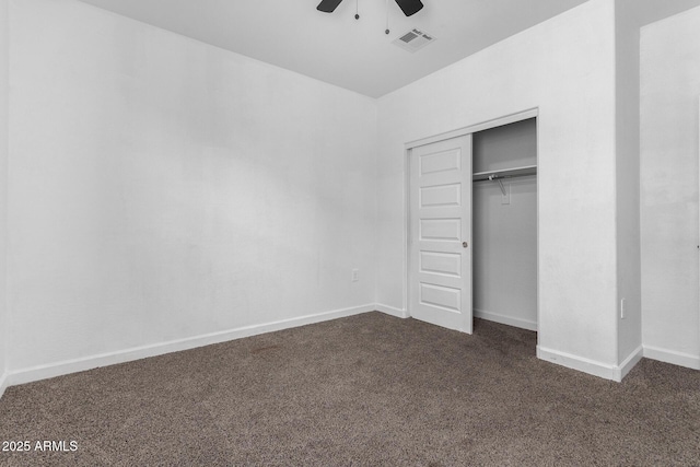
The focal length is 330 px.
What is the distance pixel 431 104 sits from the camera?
3627 mm

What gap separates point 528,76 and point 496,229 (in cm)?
164

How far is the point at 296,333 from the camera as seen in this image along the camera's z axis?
3389 millimetres

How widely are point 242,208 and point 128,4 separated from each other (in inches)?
68.8

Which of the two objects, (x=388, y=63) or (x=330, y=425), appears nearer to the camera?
(x=330, y=425)

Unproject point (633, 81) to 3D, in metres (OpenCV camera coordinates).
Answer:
(2.25, -1.21, 2.66)

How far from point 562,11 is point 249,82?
8.93ft

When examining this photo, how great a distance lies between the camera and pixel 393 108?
409cm

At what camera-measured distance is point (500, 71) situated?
118 inches

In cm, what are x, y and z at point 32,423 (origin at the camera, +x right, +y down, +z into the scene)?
(-170, 102, 179)

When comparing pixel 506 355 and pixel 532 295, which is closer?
pixel 506 355

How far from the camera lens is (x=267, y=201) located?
339cm

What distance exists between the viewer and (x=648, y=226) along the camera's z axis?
2.74m

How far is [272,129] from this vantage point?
3428mm

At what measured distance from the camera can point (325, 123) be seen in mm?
3848

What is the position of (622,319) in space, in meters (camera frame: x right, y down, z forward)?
(1.99, 0.63, 2.44)

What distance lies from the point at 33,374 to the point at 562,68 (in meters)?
4.44

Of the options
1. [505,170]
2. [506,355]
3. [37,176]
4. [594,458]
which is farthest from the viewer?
[505,170]

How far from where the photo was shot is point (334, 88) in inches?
154

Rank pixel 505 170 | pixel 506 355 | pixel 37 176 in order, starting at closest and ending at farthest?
pixel 37 176, pixel 506 355, pixel 505 170

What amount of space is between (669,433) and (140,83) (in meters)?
4.12

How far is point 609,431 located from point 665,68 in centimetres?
278
